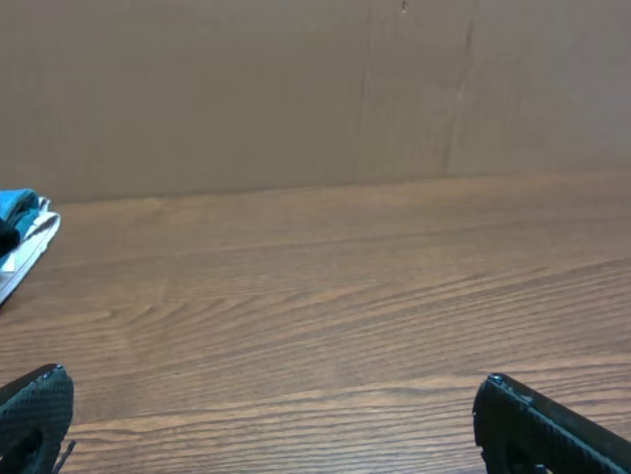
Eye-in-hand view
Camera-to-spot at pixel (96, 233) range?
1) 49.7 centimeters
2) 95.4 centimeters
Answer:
1
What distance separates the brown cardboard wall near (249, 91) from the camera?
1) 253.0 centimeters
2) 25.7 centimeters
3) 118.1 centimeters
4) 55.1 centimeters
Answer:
4
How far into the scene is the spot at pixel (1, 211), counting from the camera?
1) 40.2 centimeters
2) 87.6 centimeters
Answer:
1
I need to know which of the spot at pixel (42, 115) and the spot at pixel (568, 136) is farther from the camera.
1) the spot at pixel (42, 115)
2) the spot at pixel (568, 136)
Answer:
2
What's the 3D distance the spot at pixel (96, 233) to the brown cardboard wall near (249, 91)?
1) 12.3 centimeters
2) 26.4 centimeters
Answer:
2
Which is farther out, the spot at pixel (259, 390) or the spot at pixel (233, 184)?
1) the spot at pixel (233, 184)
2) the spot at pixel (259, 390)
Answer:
1
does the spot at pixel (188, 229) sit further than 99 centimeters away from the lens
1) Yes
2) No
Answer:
2
